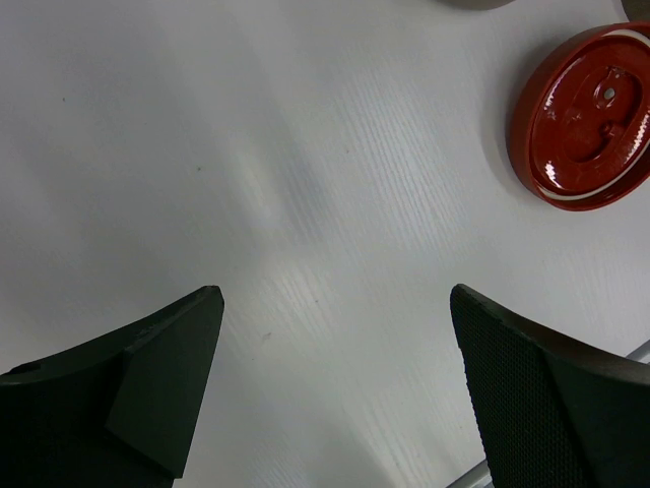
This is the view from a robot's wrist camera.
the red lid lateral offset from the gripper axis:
6 in to the right.
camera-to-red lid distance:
10 in.
